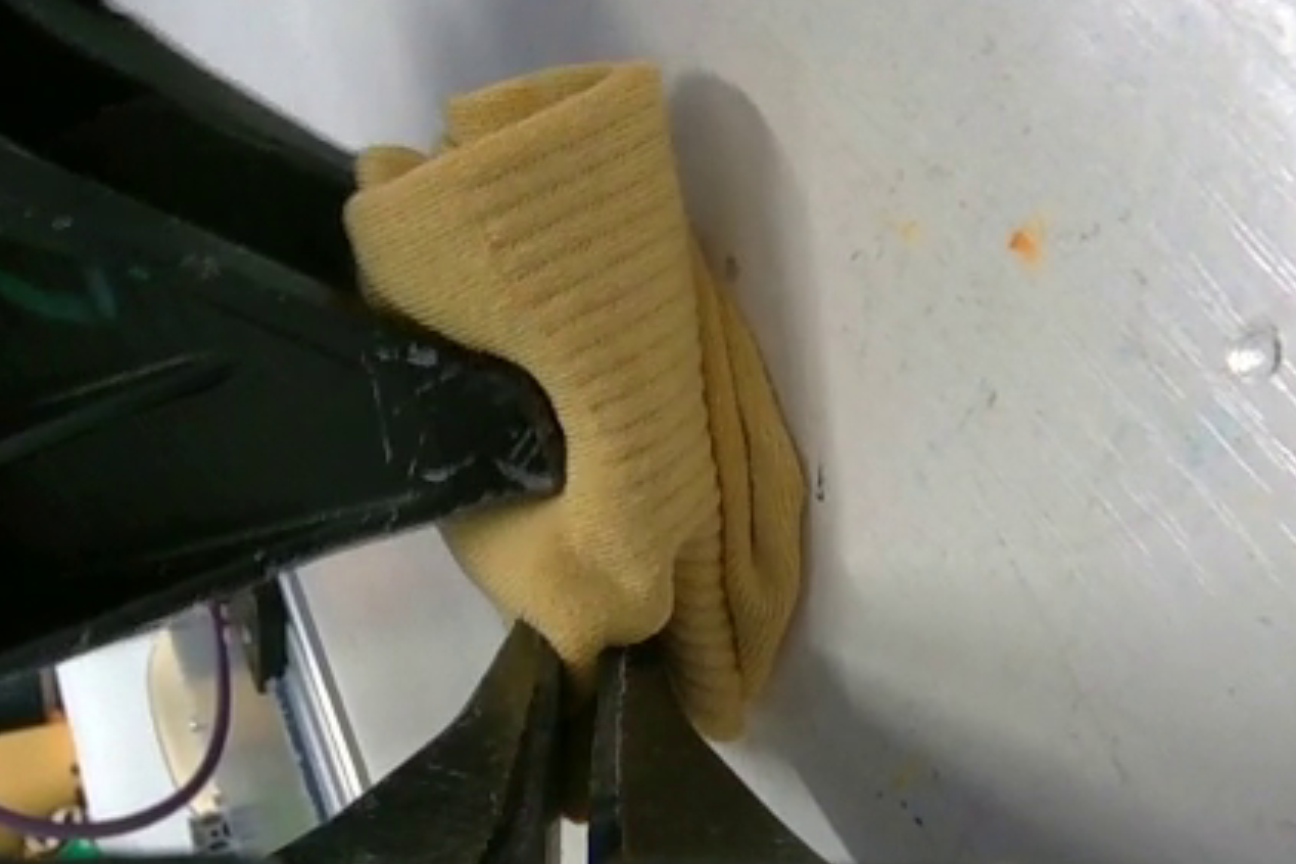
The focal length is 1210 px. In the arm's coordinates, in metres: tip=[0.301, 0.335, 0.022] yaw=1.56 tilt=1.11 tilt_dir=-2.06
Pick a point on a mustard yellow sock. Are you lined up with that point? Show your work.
Mustard yellow sock: at (534, 243)
Going straight down, the gripper lands at: (697, 609)
Offset right in the image ≈ 0.009 m (measured parallel to the ground, though from here the point appears left of the landing spot)
Offset up in the image ≈ 0.053 m
Image right, in the arm's axes = (cos(yaw), sin(yaw)) = (cos(1.56), sin(1.56)) = (0.011, 1.000)
Image up, in the arm's axes = (-sin(yaw), cos(yaw)) = (-1.000, 0.011)
Move = offset right · image right + offset up · image up = 0.009 · (0.011, 1.000) + 0.053 · (-1.000, 0.011) = (-0.053, 0.010) m
Goal = tip + move = (0.301, 0.335) + (-0.053, 0.010) = (0.248, 0.345) m
Length of the move = √((-0.053)² + 0.010²) = 0.054 m
Lined up (within 0.02 m)? 0.054 ≥ 0.02, so no
